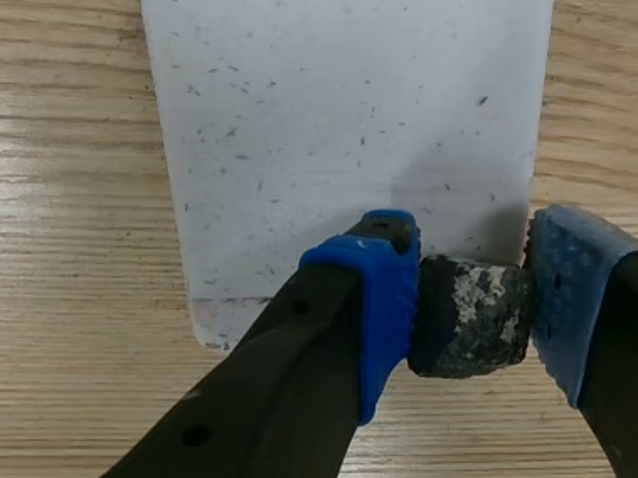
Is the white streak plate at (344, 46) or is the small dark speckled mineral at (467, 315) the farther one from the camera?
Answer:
The farther one is the small dark speckled mineral.
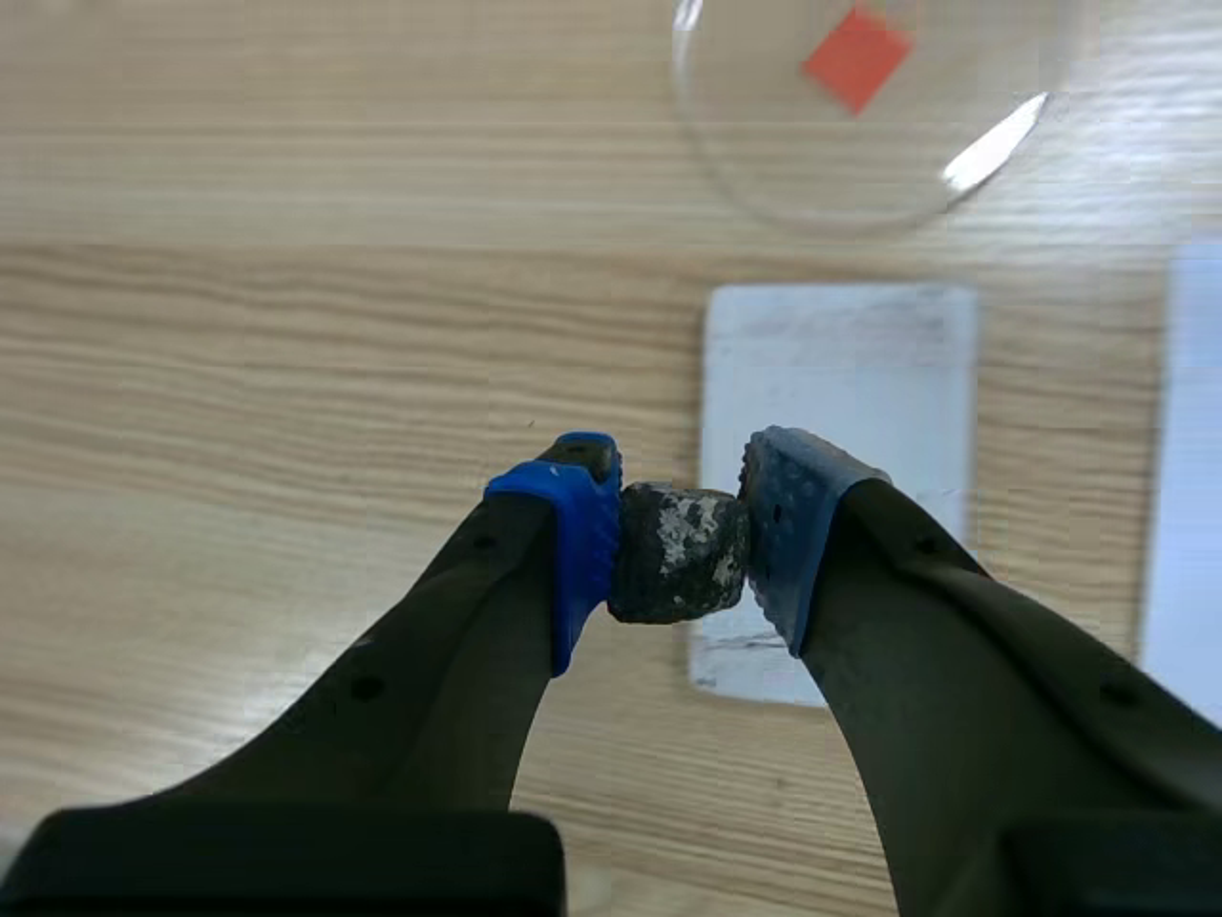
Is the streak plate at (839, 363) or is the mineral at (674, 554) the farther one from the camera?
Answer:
The farther one is the streak plate.
